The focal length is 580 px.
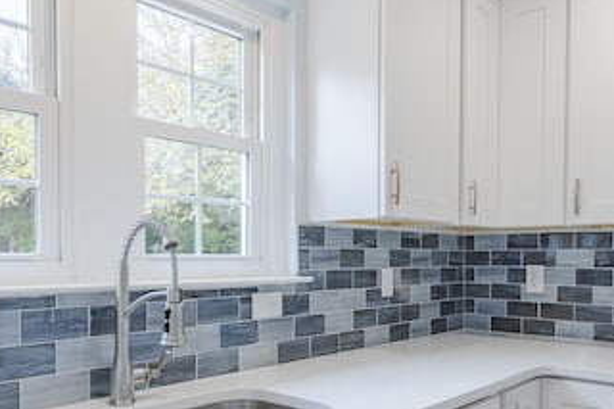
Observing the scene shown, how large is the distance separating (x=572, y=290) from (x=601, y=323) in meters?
0.18

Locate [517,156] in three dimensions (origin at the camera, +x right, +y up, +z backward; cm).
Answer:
(86, 19, -240)

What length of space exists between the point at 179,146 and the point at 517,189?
138cm

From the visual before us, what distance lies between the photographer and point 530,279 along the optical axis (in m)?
2.62

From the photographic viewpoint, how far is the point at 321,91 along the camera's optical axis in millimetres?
2091

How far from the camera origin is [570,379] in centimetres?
184

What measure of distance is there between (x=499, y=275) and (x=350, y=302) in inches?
36.2

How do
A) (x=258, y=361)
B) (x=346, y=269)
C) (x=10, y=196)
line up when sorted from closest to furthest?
1. (x=10, y=196)
2. (x=258, y=361)
3. (x=346, y=269)

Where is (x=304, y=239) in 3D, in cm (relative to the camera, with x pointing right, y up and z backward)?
(-1, -13, -207)

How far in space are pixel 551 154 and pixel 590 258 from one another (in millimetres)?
512

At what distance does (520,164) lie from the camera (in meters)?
2.39

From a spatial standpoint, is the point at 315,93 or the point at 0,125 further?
the point at 315,93

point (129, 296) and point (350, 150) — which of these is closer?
point (129, 296)

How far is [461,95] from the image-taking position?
226 cm

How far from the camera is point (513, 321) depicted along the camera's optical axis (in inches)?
105

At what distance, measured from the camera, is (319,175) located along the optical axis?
2.05 meters

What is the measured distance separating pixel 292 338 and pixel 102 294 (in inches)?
28.3

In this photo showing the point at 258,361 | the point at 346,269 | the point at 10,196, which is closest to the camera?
the point at 10,196

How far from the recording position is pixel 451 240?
2.79 metres

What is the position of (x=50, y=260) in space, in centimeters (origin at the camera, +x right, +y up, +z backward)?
(-64, -14, -145)

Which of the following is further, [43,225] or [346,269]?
[346,269]

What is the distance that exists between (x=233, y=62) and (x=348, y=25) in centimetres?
40

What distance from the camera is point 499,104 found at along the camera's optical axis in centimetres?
247
